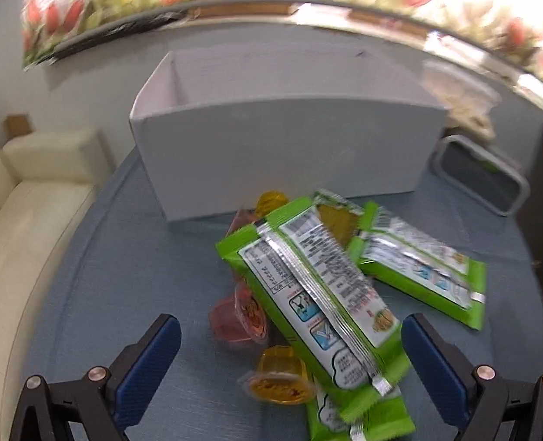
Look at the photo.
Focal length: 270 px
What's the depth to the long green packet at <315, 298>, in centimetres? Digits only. 15.9
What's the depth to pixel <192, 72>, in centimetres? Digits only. 32.5
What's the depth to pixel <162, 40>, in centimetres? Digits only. 46.0
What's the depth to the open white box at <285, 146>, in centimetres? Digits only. 21.8
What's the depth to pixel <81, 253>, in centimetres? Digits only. 23.6
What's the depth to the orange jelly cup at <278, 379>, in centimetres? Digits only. 14.2
